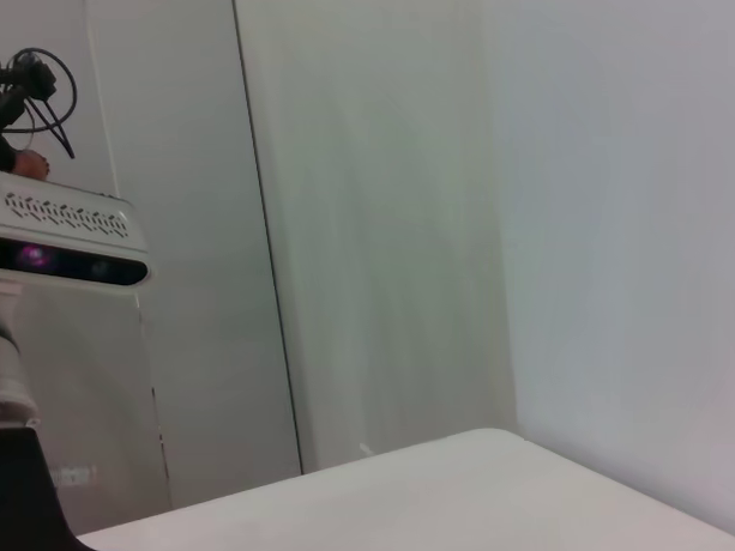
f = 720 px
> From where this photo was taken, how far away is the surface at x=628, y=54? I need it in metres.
0.582 metres
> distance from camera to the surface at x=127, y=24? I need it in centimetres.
176.5 centimetres
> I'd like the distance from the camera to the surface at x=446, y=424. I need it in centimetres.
123.0 centimetres
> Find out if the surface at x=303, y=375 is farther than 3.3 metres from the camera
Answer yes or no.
no
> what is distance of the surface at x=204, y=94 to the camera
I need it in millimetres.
1837 millimetres
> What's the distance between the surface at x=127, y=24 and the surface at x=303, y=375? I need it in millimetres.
960 millimetres
